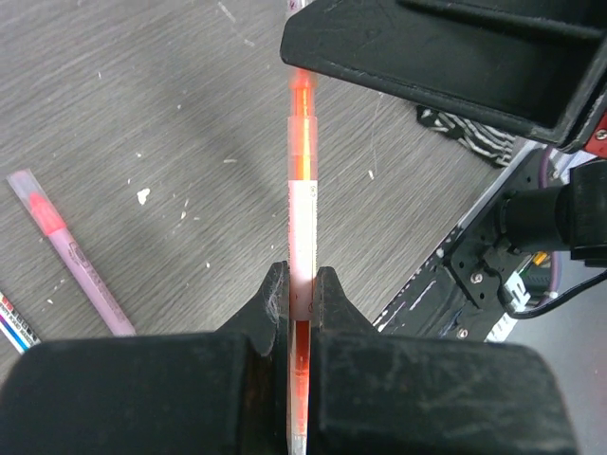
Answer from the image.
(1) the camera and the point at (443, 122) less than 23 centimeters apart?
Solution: nope
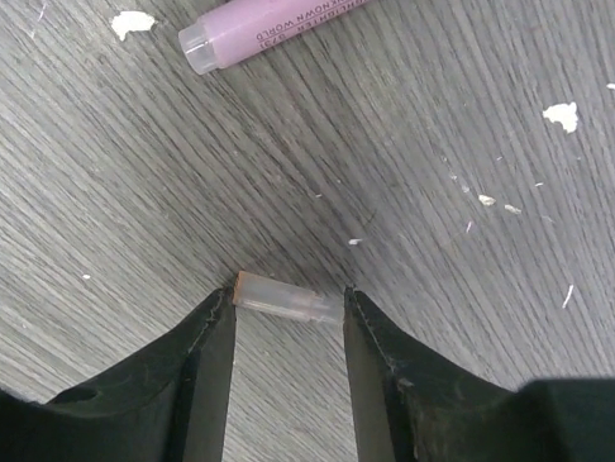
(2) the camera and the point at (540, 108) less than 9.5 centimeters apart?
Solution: nope
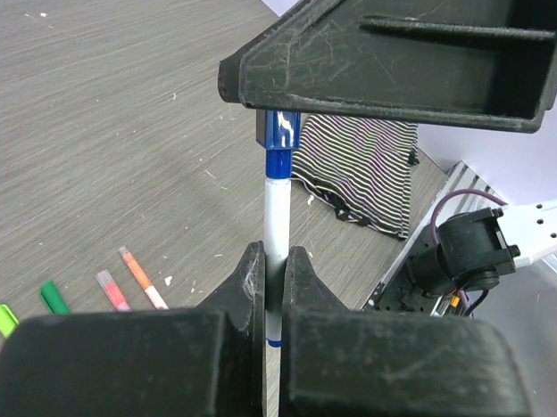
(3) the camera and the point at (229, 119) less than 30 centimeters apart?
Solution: nope
